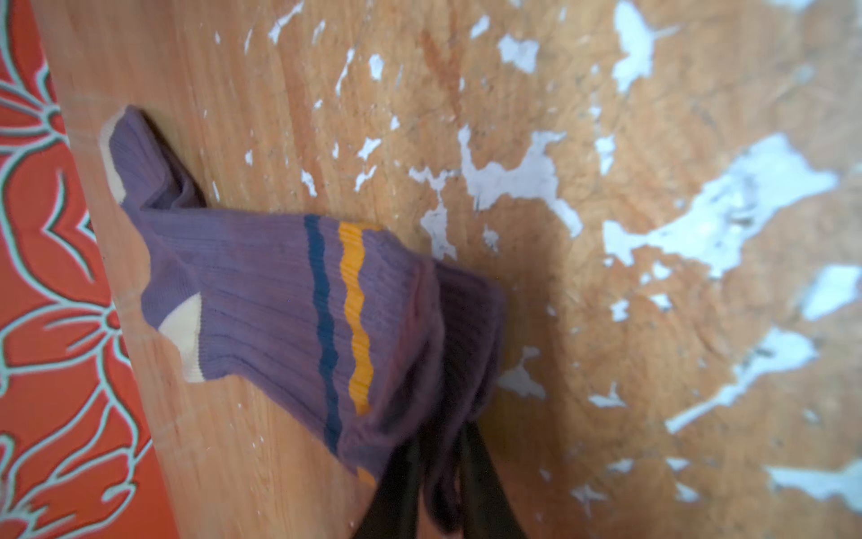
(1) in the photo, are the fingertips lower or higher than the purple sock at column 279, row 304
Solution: Lower
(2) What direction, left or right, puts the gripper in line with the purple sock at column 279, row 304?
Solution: Left
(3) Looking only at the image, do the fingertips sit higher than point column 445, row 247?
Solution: No
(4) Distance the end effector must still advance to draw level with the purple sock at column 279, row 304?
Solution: 5.4 cm
